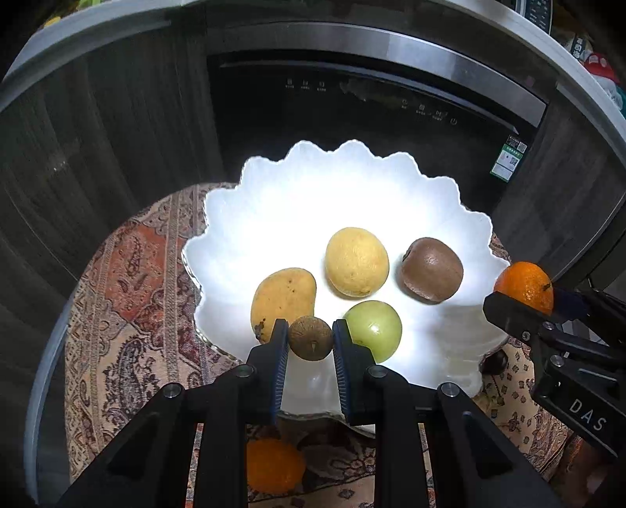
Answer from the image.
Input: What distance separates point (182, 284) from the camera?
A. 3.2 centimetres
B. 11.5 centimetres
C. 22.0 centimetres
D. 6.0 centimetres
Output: C.
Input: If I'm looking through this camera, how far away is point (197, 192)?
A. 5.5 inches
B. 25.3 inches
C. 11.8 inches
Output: C.
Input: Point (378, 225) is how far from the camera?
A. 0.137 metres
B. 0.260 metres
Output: B.
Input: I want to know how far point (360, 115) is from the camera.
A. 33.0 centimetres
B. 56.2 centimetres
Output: A.
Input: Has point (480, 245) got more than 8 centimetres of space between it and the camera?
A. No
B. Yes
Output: B.
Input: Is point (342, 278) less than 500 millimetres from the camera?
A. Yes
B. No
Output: A.
